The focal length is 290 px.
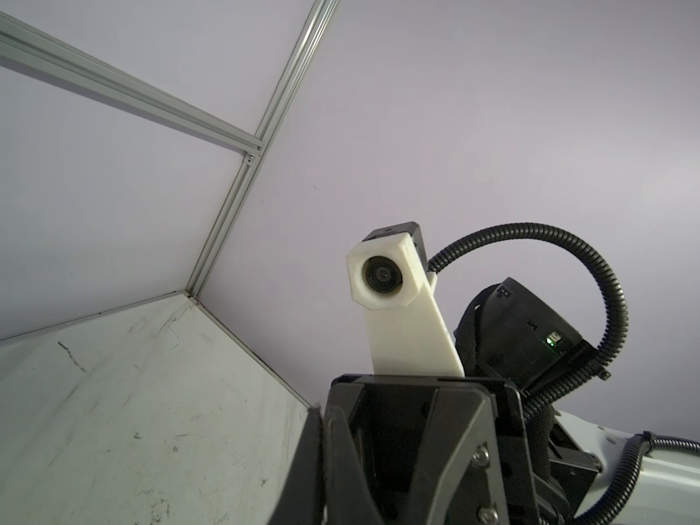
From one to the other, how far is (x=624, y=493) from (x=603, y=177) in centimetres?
50.4

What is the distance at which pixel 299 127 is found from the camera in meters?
0.652

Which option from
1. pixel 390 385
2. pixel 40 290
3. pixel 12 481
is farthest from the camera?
pixel 40 290

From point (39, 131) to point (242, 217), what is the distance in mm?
409

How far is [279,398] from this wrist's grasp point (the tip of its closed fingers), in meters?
0.598

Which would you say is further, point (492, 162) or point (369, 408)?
point (492, 162)

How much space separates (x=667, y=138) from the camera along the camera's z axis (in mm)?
518

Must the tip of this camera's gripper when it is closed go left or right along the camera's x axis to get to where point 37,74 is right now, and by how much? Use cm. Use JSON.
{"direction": "left", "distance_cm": 32.7}

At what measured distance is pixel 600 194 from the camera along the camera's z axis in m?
0.548

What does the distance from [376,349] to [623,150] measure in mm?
610

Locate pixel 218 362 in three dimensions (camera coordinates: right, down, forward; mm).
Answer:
(-278, 196, 604)

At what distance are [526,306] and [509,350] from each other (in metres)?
0.030

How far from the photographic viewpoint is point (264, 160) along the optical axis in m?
0.681

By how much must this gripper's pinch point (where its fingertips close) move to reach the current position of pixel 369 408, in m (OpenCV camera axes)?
(0.018, 0.024, 0.067)

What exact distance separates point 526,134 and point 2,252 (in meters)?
0.823

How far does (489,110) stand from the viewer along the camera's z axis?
56.8 centimetres

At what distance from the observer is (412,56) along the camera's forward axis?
23.01 inches

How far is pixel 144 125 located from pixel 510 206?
63.9 centimetres

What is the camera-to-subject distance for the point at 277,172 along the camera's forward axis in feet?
2.223

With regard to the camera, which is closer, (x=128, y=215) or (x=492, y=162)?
(x=128, y=215)

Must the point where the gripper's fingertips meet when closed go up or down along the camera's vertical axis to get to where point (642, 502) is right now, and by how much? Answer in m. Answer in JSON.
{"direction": "down", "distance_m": 0.104}

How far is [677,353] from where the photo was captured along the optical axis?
55.8 centimetres

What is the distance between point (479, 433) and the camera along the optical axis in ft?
0.404

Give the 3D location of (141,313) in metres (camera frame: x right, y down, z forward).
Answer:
(-0.434, 0.099, 0.580)

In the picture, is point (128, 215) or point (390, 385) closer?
point (390, 385)

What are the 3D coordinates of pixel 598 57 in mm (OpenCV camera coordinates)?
(411, -319, 523)

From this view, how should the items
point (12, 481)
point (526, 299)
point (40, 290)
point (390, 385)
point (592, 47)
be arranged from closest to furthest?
point (390, 385) < point (526, 299) < point (12, 481) < point (40, 290) < point (592, 47)
